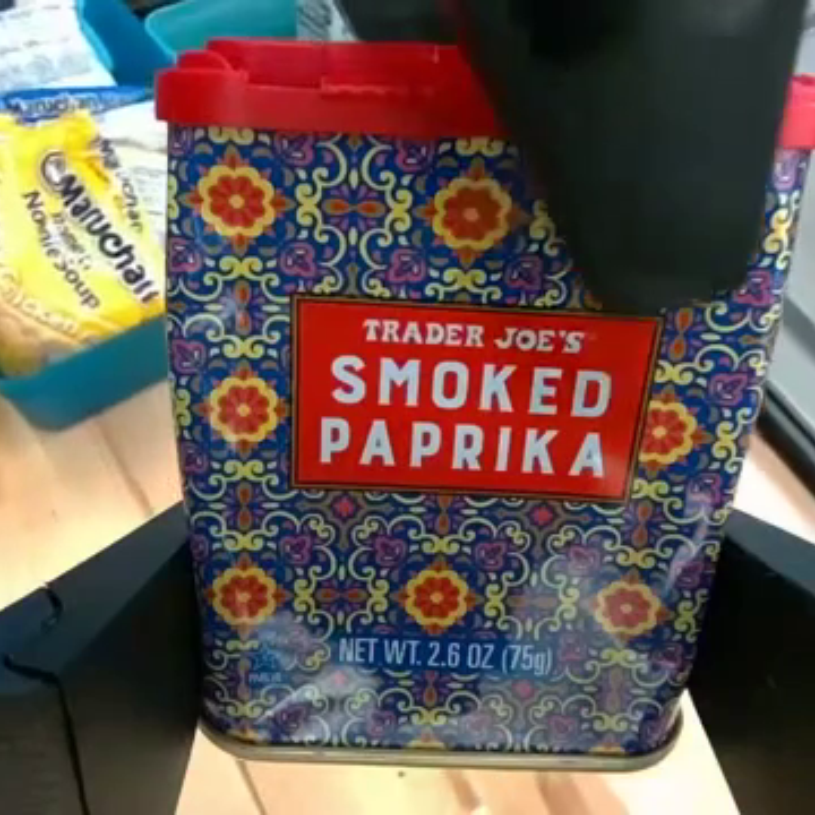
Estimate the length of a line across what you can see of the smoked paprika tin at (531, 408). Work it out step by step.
Real size ≈ 5.8 cm
Edge pixels: (175, 395), (754, 417)
Size in the image = √((754 - 175)² + (417 - 395)²) = 579 px
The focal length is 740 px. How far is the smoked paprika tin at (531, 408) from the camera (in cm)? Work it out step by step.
Depth = focal length · real size / size in the image = 740 · 5.8 / 579 = 7.4 cm
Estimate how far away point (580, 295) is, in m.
0.069
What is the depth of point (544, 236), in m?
0.067
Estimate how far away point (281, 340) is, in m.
0.072
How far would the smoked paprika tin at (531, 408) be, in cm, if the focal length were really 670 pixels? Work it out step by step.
Depth = focal length · real size / size in the image = 670 · 5.8 / 579 = 6.7 cm
